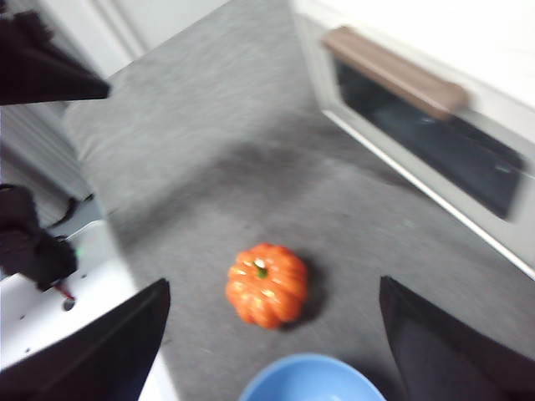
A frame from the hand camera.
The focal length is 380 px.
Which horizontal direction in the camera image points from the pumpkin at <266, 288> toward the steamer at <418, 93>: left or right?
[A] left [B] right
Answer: B
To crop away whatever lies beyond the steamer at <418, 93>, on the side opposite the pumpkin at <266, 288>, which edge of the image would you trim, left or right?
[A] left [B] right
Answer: B
